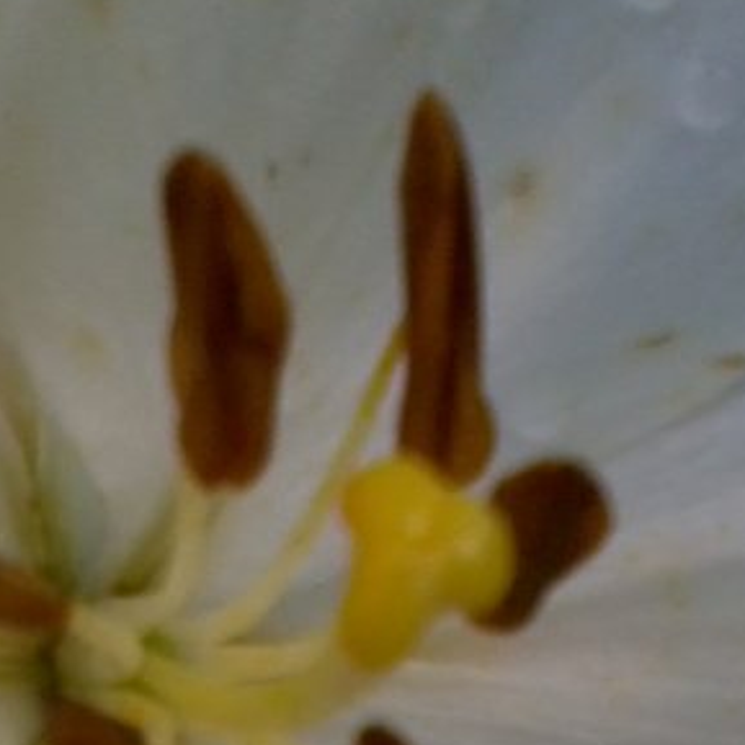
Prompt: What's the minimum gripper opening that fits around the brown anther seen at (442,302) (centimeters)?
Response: 0.3

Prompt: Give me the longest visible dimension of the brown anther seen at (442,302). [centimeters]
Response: 1.9

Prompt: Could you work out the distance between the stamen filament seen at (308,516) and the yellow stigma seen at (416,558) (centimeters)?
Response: 1.8

